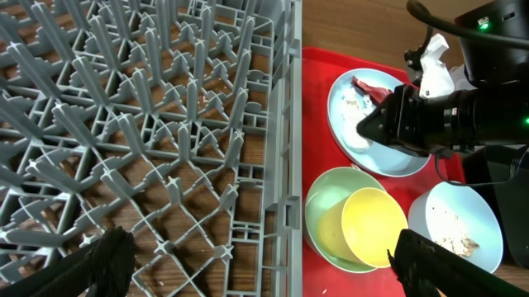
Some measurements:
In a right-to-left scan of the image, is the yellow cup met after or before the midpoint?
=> before
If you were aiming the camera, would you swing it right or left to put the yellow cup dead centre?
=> right
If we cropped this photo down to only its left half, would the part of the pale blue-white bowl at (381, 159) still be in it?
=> no
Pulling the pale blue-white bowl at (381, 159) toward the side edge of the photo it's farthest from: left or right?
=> left
